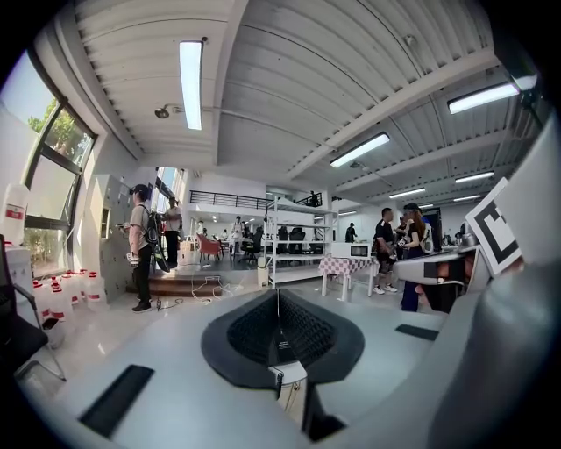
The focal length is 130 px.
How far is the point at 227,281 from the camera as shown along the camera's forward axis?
105.35 inches

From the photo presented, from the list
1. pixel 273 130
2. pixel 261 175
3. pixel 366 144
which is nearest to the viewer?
pixel 366 144

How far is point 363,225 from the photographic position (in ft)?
18.326

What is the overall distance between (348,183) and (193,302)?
4859 mm

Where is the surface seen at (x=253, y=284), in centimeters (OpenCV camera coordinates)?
(-52.3, 129.1, 277.9)

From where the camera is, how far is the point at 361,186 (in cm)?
393.6

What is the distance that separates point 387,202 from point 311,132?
16.961 ft

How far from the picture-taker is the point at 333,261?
2.063 m

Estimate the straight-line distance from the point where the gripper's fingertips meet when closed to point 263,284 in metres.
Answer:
2.955

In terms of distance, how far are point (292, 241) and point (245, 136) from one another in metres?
2.316

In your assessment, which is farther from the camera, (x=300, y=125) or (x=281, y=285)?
(x=281, y=285)

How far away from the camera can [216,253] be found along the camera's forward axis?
3.703m

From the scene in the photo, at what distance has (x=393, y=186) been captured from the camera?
356.0 centimetres

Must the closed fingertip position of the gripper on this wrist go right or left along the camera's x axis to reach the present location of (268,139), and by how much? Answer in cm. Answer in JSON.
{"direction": "left", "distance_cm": 16.9}

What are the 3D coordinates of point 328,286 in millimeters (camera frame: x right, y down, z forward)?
(1145, 1347, 2723)

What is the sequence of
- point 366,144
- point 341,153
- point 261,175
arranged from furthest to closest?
point 261,175
point 341,153
point 366,144

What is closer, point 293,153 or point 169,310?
point 169,310

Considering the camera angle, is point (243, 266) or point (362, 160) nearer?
point (362, 160)

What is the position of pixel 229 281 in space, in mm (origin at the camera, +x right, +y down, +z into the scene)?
(-1056, 1200, 2696)

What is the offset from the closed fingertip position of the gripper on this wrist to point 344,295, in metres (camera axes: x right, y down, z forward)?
(1.039, 1.024, 1.675)

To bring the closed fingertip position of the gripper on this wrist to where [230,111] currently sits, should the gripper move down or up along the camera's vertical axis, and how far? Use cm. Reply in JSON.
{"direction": "up", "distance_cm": 152.9}

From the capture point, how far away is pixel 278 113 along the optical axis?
1.594 metres

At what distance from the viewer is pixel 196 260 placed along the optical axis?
3.552m

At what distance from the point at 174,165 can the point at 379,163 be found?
4.786m

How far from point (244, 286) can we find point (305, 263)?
2.308 metres

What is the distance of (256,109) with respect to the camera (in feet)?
4.952

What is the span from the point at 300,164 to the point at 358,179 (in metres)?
1.946
